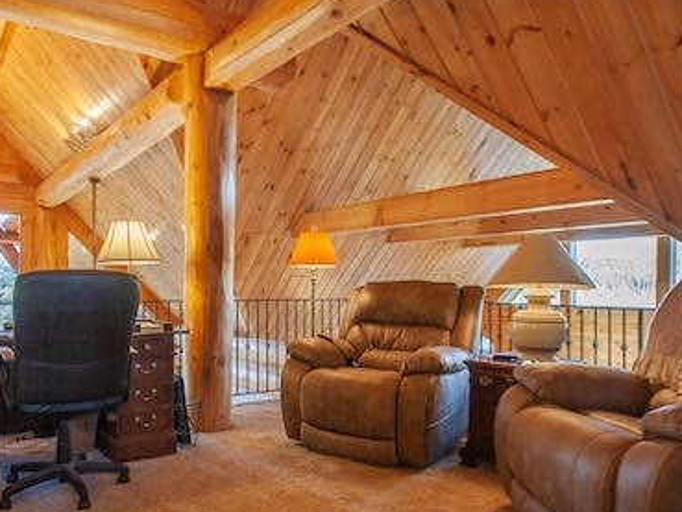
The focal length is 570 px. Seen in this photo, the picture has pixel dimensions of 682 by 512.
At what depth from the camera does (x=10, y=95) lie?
6710mm

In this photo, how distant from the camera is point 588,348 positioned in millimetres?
8571

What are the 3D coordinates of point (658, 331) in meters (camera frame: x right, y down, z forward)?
(1.41, 0.35, 2.72)

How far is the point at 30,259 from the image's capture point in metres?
7.98

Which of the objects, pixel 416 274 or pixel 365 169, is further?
pixel 416 274

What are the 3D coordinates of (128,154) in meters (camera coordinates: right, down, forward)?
(-2.02, -0.96, 5.27)

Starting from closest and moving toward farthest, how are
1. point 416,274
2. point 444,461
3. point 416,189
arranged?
point 444,461, point 416,189, point 416,274

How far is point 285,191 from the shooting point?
570cm

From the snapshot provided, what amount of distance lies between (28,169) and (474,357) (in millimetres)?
7364

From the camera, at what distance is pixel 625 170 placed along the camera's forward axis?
3.00m

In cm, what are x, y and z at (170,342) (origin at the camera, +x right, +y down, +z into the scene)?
(-99, 51, 318)

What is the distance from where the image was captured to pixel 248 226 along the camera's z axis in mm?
5937

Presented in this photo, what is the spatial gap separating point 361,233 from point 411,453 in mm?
4226

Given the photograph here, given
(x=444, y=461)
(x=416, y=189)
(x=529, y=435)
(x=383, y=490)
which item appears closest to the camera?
(x=529, y=435)

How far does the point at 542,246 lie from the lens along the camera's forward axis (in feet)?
10.5

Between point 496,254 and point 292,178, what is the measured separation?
4.68 meters

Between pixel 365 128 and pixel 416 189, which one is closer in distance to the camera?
pixel 365 128

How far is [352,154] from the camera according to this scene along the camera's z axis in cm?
577

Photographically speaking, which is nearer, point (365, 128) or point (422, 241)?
point (365, 128)

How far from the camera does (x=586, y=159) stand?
308 centimetres

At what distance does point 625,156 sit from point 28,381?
2.91 metres

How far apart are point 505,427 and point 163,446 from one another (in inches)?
72.4

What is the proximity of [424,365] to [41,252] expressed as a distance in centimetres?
708
